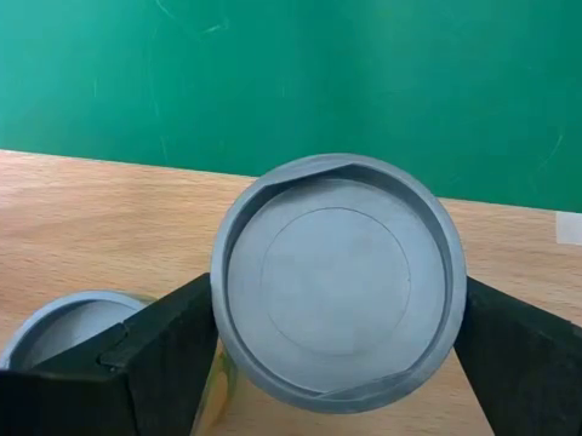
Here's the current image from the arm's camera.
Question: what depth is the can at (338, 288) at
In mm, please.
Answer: It's 97 millimeters away.

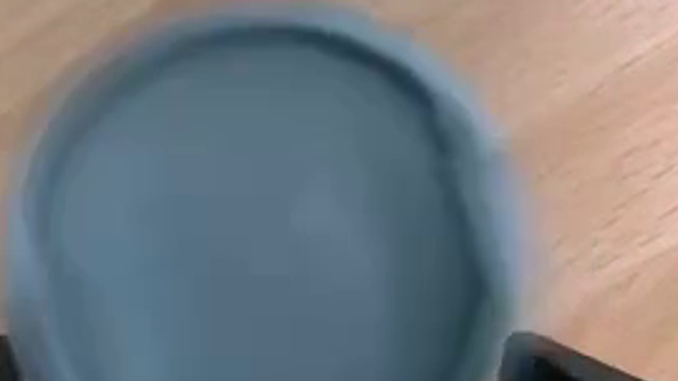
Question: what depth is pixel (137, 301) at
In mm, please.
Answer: It's 154 millimeters away.

